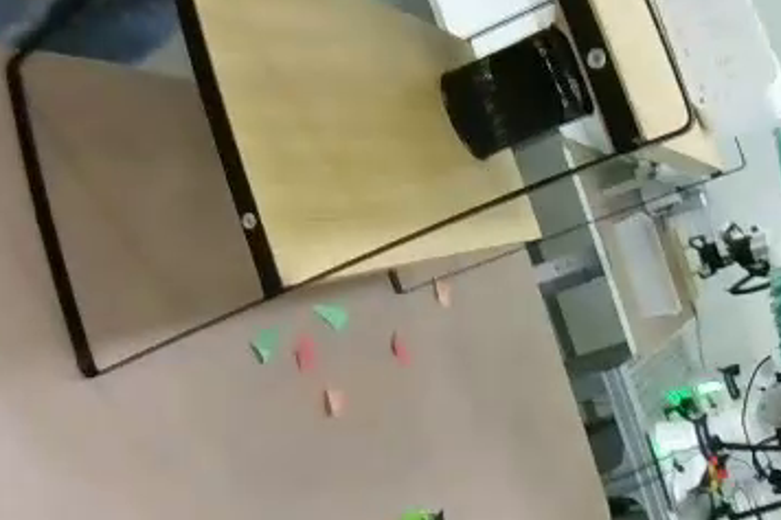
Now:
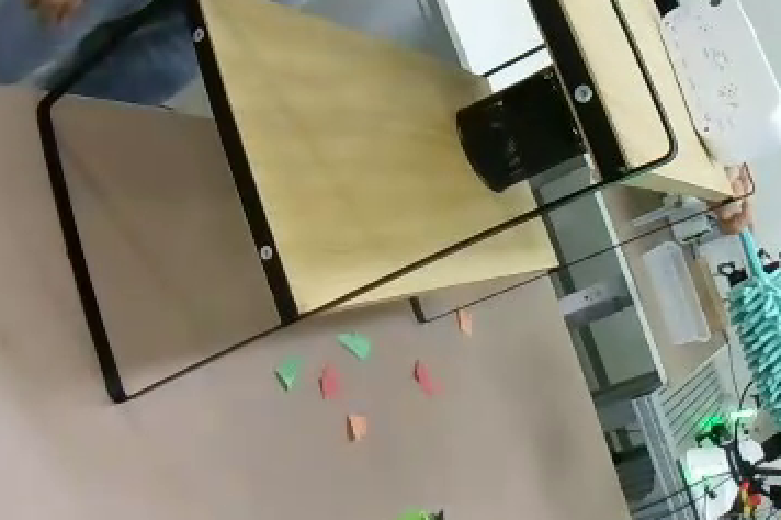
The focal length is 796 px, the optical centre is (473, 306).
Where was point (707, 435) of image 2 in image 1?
[675, 408]
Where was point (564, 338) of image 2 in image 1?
[542, 312]
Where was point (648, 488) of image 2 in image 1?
[617, 461]
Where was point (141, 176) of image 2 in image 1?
[114, 139]
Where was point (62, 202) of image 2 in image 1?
[31, 166]
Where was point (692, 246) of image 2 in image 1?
[662, 218]
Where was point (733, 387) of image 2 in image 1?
[700, 360]
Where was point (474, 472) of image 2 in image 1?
[452, 447]
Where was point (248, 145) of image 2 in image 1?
[232, 107]
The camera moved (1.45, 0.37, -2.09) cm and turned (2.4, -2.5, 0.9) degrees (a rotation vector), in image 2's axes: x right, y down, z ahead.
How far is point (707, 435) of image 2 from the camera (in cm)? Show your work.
Match in image 1: (675, 408)
Lens distortion: too large to triangulate
Depth ≈ 238.1 cm
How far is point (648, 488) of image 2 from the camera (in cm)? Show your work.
Match in image 1: (617, 461)
Lens distortion: small
Without the rotation = (617, 461) rotated by (-2.4, 2.5, -0.9) degrees = (657, 495)
Parallax in x = 657 - 648 = 9 px, too small to triangulate
Depth ≈ 211.1 cm
